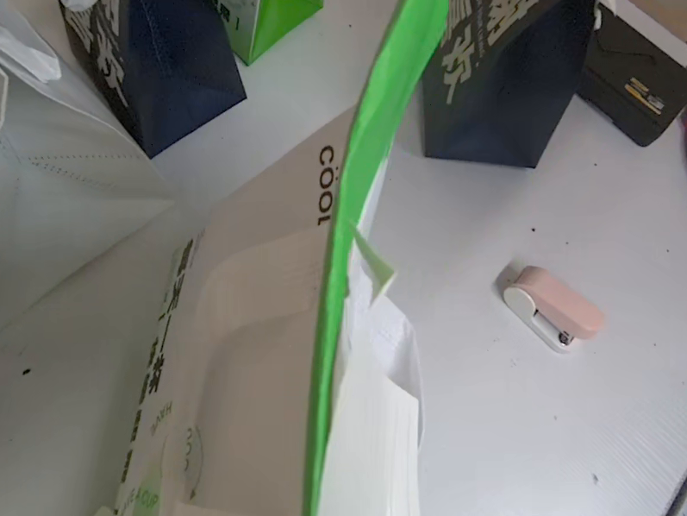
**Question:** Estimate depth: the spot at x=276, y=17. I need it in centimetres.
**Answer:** 48.9 cm

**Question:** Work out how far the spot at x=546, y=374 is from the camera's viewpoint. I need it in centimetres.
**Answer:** 43.8 cm

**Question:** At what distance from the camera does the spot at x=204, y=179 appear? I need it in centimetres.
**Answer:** 44.4 cm

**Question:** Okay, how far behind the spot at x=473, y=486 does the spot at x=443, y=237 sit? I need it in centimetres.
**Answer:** 7.3 cm

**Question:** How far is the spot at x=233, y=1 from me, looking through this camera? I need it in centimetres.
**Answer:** 45.5 cm

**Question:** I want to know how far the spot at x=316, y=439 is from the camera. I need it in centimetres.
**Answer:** 10.4 cm

